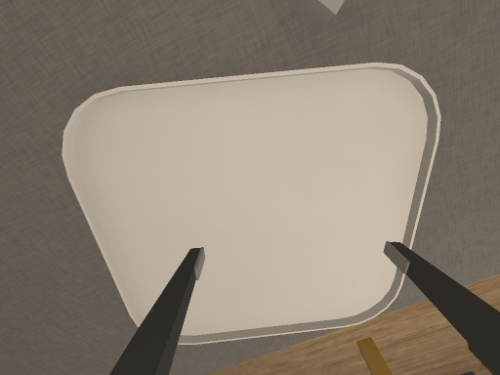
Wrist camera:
(1) Q: how far are the fingertips from the tray at (258, 192)? Measure in metres. Answer in JSON.
Solution: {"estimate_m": 0.082}
(2) Robot, how far up or down in your own frame do you need to shift to line up with the spot at (183, 350)? Measure in metres. Answer in JSON. Positive means down.
Solution: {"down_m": 0.225}
(3) In tool terms, how much left/right and up/down until the tool tip points at the spot at (25, 37)? Measure in metres. Answer in JSON. Use signs: + is right and down.
Solution: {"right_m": -0.178, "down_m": -0.118}
